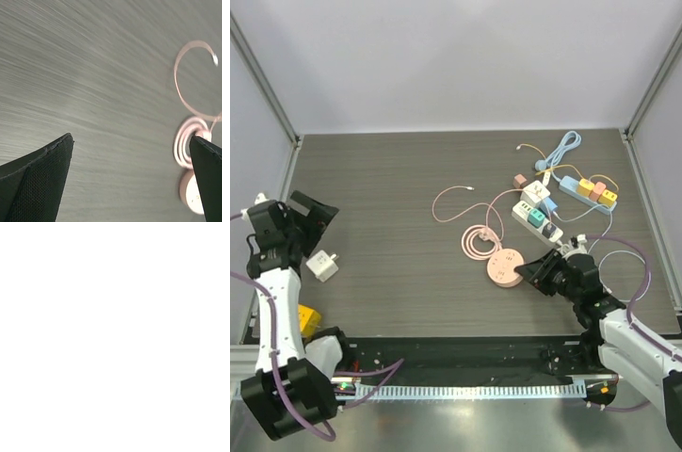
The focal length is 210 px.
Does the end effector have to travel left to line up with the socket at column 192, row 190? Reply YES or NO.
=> NO.
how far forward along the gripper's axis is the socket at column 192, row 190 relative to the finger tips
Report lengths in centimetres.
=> 7.6
